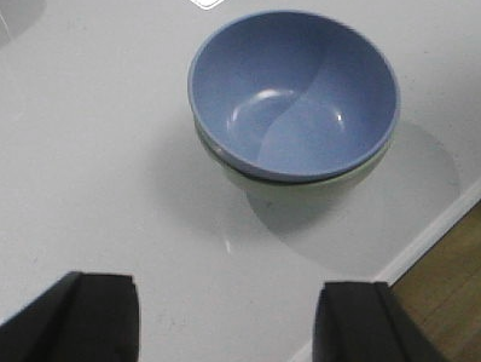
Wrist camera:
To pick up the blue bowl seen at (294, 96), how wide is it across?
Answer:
130 millimetres or so.
